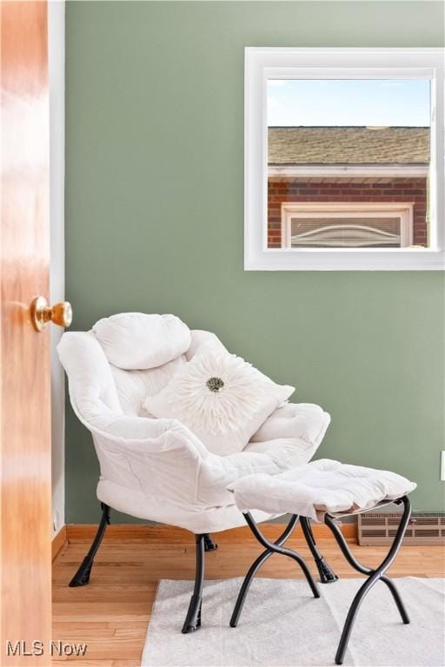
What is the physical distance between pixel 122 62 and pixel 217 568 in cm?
243

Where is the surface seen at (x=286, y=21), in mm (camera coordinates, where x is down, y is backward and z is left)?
(-1544, -3146, -316)

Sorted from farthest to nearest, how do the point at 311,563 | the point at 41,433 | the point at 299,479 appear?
the point at 311,563
the point at 299,479
the point at 41,433

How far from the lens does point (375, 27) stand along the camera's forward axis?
10.3 ft

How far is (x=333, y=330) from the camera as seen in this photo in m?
3.16

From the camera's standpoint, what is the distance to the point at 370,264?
3.16m

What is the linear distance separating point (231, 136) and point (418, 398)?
1.59m

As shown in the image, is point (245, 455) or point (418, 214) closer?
point (245, 455)

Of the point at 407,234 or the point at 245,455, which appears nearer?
the point at 245,455

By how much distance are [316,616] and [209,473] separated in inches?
25.7

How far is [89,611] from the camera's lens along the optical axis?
2.29 m

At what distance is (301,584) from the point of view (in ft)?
8.29

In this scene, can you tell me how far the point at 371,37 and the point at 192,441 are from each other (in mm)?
2264

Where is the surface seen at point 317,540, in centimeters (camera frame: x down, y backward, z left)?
(100, -307, -46)

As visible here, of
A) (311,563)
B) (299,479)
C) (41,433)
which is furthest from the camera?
(311,563)

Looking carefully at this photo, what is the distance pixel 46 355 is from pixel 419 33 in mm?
2828

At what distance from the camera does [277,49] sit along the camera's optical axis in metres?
3.13

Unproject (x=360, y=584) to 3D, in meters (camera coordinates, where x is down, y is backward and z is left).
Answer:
(0.99, -2.50, -0.54)

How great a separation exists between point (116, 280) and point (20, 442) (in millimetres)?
2210

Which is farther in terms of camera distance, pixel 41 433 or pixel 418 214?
pixel 418 214

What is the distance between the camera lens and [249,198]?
3.16 metres

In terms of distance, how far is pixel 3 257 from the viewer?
935 mm

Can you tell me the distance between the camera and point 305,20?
3.14 metres
